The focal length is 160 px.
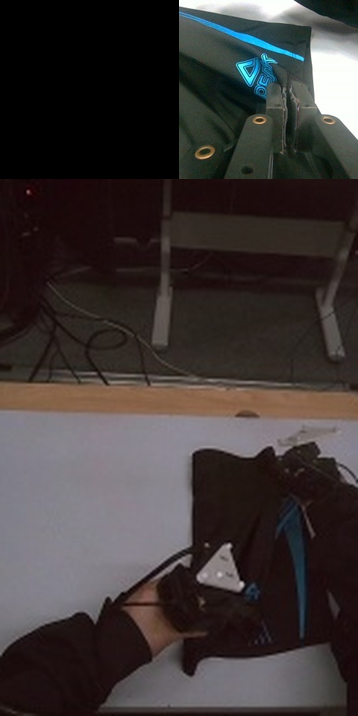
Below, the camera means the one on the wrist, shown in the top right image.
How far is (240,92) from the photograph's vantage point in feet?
0.577

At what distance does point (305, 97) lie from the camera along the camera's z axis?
0.089 meters

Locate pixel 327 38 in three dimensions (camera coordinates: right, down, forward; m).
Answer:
(0.083, -0.073, 0.229)

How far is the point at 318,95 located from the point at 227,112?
103 mm

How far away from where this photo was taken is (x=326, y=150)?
61mm

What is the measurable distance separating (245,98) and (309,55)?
0.099m

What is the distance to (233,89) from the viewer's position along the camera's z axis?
0.177 metres

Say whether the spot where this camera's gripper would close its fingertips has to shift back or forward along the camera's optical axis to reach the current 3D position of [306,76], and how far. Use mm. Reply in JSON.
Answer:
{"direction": "forward", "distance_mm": 79}

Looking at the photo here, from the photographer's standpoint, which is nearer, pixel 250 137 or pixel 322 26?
pixel 250 137

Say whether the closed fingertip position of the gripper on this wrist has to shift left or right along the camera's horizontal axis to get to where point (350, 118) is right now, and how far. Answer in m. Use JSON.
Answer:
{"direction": "right", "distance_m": 0.081}

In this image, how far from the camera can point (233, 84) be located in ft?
0.584

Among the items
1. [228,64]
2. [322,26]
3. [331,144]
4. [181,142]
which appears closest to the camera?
[331,144]

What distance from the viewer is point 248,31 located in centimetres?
21.8

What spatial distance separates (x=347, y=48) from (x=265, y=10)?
132mm

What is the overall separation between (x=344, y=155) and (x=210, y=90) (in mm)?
152

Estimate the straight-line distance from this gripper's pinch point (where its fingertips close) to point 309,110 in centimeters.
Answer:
3.6

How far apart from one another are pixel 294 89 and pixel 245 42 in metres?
0.115

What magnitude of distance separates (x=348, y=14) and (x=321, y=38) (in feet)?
0.145

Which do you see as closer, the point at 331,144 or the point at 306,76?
the point at 331,144

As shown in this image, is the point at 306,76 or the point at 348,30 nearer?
the point at 306,76

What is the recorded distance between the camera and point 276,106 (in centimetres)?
8.2

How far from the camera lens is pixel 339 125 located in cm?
7.0

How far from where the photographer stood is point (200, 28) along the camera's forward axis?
0.637 ft

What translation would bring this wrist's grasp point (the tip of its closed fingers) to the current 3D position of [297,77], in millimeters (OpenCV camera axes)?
(21, -21, 62)

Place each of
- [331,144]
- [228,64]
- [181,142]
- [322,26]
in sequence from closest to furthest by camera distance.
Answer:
[331,144] < [181,142] < [228,64] < [322,26]

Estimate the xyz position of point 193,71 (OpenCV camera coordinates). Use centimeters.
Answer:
(-8.4, -2.0, 18.1)

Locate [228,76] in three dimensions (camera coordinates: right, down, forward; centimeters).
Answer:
(-4.3, -1.4, 17.6)
